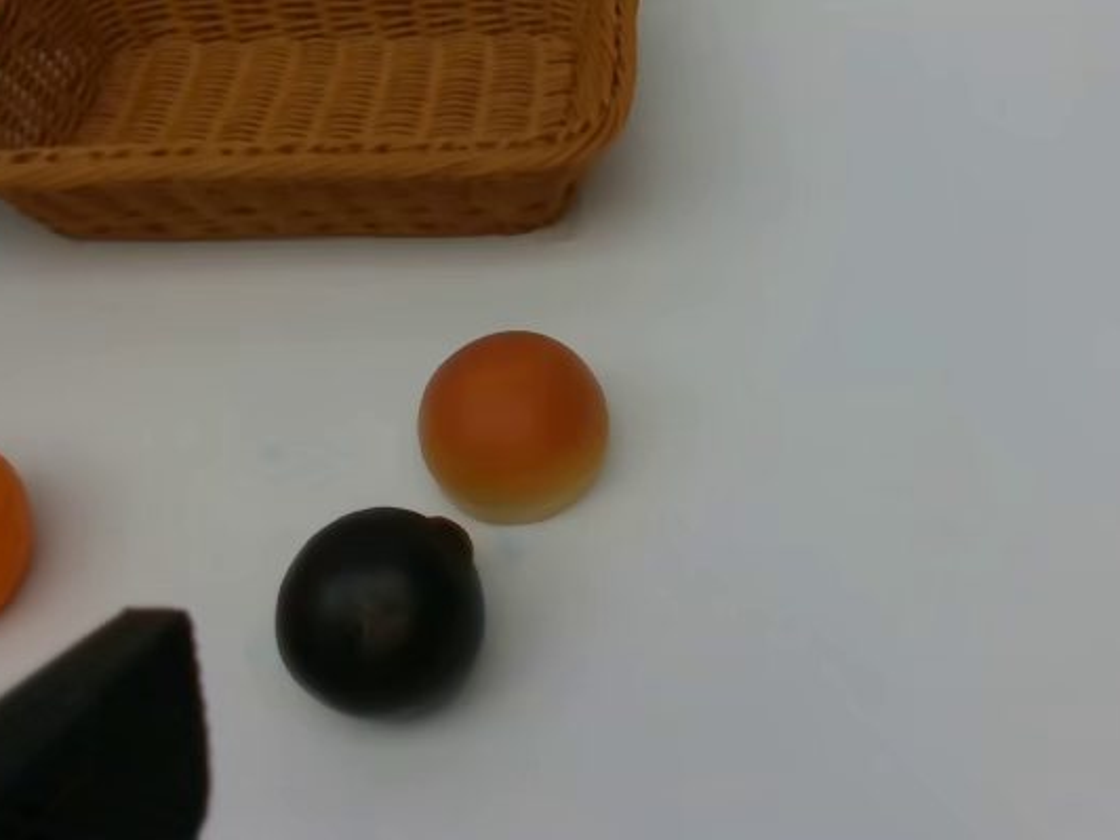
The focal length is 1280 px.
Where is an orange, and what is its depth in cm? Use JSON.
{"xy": [1, 512], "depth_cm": 42.0}
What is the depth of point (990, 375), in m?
0.49
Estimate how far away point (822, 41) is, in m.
0.64
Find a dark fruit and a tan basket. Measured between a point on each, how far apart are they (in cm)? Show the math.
Dark fruit: pixel (380, 617), depth: about 37.0 cm
Tan basket: pixel (394, 70), depth: about 64.9 cm
Difference in the image plane: about 22.1 cm
Depth difference = 64.9 - 37.0 = 27.9 cm
Distance = sqrt(difference in the image plane^2 + depth difference^2) = sqrt(22.1^2 + 27.9^2) = 35.6 cm
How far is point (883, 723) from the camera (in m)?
0.40
